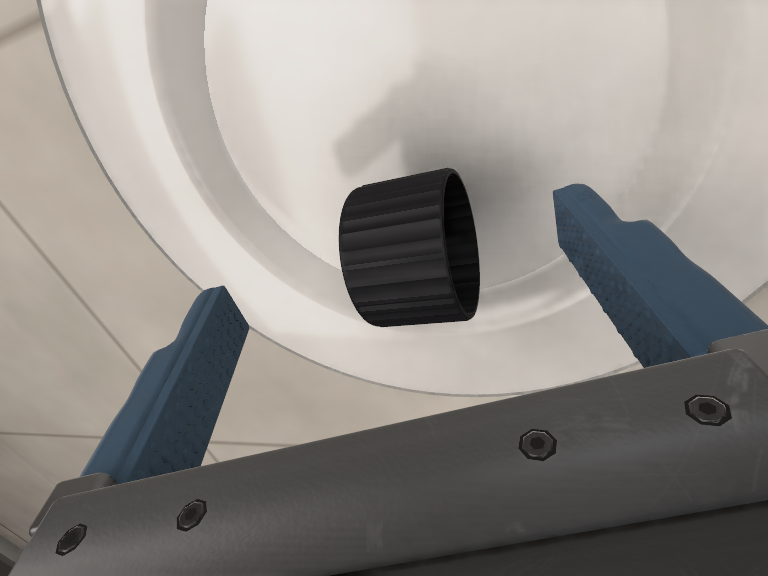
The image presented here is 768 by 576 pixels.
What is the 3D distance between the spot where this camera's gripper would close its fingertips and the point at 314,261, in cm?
8.3

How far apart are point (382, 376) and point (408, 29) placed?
0.538 ft

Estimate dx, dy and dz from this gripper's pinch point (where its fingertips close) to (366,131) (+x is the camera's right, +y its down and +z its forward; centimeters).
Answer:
(-0.8, -5.4, 2.9)

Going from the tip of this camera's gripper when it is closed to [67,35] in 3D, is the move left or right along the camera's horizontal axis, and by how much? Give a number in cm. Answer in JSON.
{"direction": "left", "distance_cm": 12.0}

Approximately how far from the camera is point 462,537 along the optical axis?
0.175ft

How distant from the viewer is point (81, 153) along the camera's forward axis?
23.4 centimetres

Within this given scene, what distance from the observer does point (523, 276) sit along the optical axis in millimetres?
206

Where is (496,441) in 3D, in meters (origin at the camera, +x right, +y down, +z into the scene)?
(0.015, 0.021, 0.062)

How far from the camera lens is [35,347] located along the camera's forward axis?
0.368 meters

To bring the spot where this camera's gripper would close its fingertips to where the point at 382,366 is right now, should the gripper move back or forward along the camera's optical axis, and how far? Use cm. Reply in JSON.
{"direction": "forward", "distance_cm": 9.0}

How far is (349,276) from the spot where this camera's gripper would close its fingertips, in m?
0.017

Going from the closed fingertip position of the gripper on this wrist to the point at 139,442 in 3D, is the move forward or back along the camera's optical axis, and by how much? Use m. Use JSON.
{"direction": "back", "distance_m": 0.050}

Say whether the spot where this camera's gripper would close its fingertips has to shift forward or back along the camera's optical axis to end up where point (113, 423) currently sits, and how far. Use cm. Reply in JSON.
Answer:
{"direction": "back", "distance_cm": 4.2}

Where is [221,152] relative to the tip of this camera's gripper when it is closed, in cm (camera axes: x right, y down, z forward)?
(-7.3, -5.2, 4.9)

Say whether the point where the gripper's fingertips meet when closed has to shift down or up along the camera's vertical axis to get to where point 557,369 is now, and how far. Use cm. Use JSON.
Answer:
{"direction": "down", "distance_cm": 4.6}

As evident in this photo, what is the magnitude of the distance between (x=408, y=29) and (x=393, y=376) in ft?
0.532

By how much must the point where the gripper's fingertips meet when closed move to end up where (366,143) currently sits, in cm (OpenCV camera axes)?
(-0.8, -5.1, 3.2)

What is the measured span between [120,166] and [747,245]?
25.0cm

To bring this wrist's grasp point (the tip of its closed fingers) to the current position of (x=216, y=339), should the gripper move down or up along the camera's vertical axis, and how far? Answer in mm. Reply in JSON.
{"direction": "down", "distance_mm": 24}

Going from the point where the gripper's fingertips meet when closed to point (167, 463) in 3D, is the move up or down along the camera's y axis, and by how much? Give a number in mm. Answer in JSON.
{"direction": "down", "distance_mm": 49}
